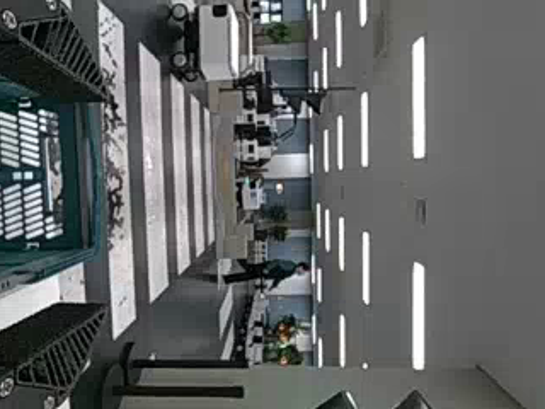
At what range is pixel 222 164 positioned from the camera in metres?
7.08

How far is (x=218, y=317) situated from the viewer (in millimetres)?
6827

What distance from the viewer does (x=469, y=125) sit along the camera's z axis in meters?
3.11

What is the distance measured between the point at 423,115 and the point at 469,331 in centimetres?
216.9

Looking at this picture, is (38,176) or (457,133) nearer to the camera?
(38,176)

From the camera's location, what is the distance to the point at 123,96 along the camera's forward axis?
8.793 feet

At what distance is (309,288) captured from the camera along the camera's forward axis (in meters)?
14.27

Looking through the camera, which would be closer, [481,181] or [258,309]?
[481,181]

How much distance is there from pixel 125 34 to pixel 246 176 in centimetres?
719.4

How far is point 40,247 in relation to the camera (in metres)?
0.42

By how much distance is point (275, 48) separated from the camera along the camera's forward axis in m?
13.76

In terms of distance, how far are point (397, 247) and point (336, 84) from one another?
539.8 cm

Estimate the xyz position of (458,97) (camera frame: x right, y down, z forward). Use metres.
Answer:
(1.585, -0.911, 3.265)

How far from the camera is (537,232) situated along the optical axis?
235.0 cm

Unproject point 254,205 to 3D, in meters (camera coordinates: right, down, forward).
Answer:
(-0.472, 0.021, 9.455)

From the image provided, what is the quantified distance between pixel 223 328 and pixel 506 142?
6.18 metres

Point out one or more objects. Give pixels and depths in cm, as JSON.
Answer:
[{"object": "crate", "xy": [82, 179], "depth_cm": 41.5}]

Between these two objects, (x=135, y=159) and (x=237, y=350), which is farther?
(x=237, y=350)
